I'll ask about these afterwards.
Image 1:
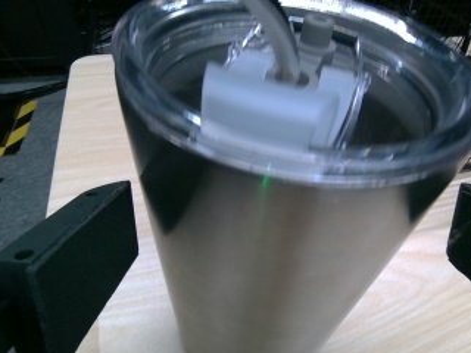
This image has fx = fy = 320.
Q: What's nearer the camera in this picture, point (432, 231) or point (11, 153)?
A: point (432, 231)
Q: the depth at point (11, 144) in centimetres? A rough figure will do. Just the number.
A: 118
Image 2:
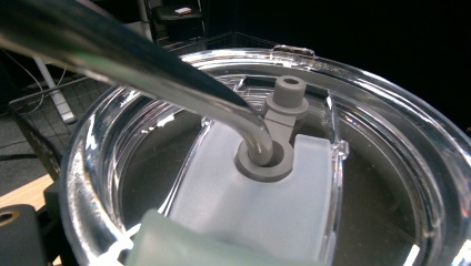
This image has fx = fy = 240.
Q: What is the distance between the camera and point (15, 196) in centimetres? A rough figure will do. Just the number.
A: 34
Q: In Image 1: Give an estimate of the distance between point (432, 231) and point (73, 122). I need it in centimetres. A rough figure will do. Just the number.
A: 33
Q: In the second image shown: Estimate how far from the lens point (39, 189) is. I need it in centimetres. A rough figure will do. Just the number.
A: 35
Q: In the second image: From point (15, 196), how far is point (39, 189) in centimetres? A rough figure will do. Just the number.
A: 3
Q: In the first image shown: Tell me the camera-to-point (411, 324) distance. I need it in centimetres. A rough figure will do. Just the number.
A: 19
